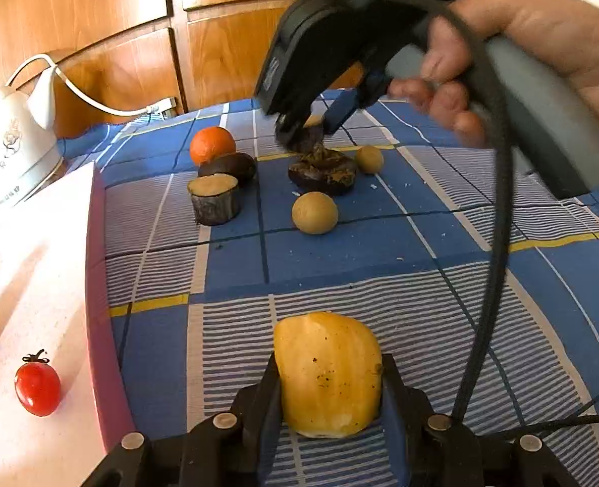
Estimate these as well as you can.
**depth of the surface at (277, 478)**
Estimated at 3.4 in.

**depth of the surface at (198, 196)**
Estimated at 7.4 in.

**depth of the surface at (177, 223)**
Estimated at 8.2 in.

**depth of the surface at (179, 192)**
Estimated at 9.5 in.

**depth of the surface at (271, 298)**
Estimated at 6.0 in.

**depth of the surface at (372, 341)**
Estimated at 4.0 in.

